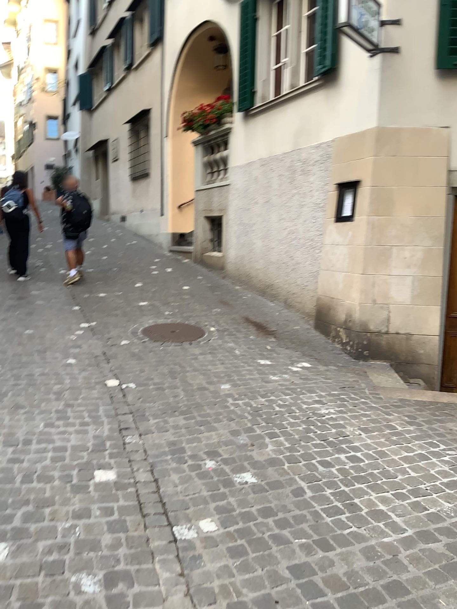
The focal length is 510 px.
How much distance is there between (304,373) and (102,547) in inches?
109

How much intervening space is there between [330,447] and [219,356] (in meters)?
1.93

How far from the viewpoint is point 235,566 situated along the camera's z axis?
2031mm

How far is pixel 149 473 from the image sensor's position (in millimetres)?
2719

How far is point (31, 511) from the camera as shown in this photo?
228 cm

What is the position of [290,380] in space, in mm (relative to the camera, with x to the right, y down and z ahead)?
(534, 705, 4324)

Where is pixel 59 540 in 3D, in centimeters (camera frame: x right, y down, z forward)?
(-70, 101, 211)

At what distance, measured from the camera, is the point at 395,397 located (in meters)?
4.04

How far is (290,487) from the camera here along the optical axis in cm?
261

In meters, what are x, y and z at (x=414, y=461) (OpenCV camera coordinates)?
(1.06, 0.93, 2.89)

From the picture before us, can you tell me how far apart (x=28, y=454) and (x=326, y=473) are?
1639mm

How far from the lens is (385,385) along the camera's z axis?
14.3 feet

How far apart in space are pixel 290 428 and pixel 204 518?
115 cm

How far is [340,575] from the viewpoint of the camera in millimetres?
1975

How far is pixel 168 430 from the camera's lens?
3.25 m

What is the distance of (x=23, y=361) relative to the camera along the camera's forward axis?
4.38m

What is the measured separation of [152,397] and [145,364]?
2.54ft

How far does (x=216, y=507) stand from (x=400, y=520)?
2.78 ft
